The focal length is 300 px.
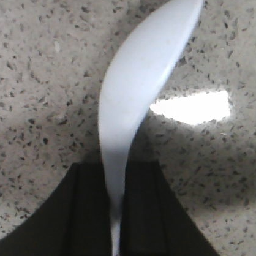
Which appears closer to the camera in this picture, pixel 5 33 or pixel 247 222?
pixel 5 33

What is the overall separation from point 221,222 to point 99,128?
0.259 feet

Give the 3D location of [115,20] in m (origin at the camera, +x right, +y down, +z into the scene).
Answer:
(-0.005, -0.043, 0.118)

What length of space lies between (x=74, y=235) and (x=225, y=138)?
0.267ft

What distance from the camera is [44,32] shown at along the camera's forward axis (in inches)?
4.67

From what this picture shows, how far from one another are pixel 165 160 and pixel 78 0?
0.251ft

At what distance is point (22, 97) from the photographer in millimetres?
126

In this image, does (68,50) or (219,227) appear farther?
(219,227)

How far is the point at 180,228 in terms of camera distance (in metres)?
0.081

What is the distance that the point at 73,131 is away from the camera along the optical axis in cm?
13.0

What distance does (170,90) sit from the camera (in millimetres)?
127

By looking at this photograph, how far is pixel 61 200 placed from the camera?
8.8 cm

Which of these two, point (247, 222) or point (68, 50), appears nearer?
point (68, 50)

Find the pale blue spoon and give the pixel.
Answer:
(137, 84)

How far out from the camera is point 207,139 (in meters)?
0.133

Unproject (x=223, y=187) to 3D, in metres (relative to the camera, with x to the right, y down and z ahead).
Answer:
(0.043, 0.026, 0.139)

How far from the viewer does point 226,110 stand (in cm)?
13.0

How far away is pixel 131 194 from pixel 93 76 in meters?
0.053
